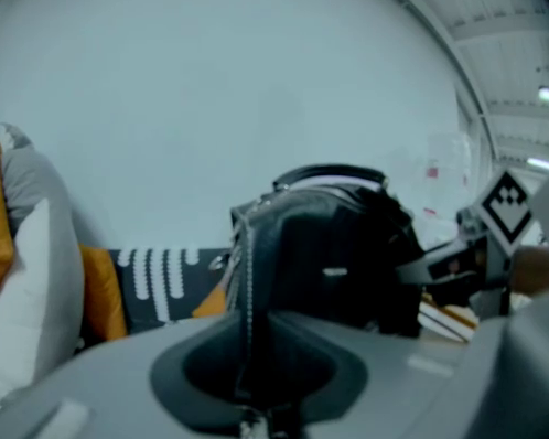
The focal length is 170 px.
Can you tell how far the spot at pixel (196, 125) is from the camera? 48.2 centimeters
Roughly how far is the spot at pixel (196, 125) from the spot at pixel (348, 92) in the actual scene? 66.7 centimeters
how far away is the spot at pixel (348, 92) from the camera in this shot 63.8 centimeters
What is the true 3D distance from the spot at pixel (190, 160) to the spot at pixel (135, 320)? 64.7 centimeters
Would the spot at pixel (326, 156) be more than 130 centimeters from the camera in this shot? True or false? False
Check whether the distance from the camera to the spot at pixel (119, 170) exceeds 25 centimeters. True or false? True
